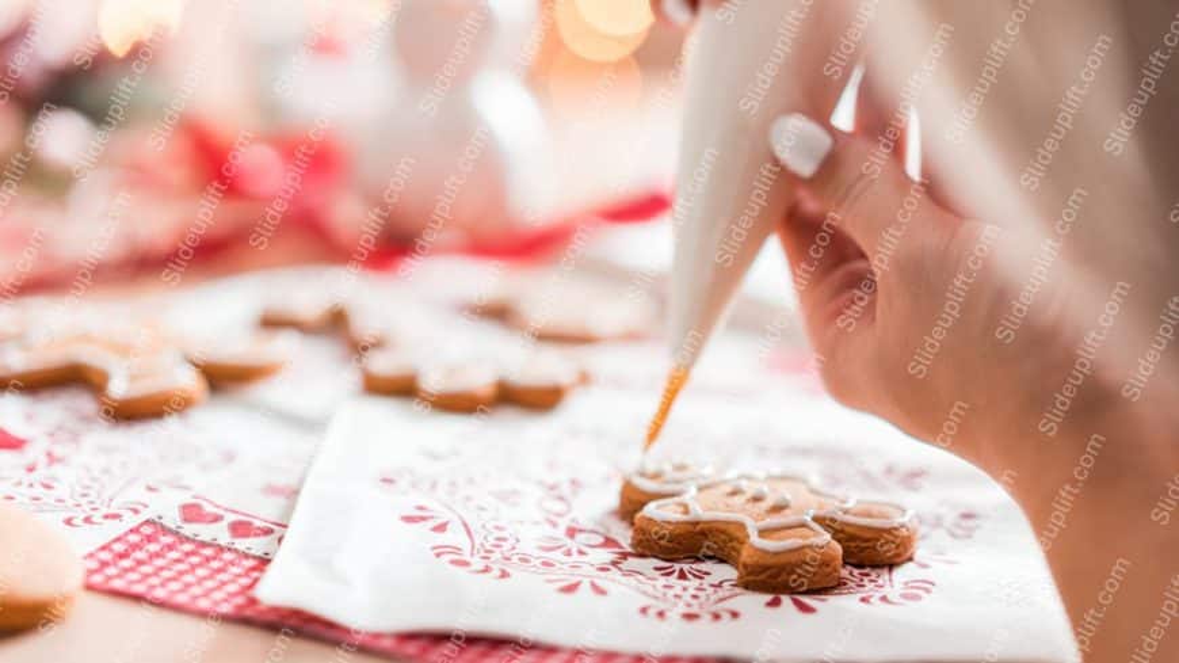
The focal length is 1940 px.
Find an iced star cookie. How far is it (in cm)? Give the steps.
Location: (771, 529)
Endpoints: (619, 507), (915, 543)
Apparent span = √((915 - 619)² + (543 - 507)²) = 298 px
Physical span ≈ 7.0 cm
Distance = focal length · physical span / apparent span = 1940 · 7.0 / 298 = 45.6 cm
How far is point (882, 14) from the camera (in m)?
0.424
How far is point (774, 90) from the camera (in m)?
0.431
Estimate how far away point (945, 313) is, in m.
0.419
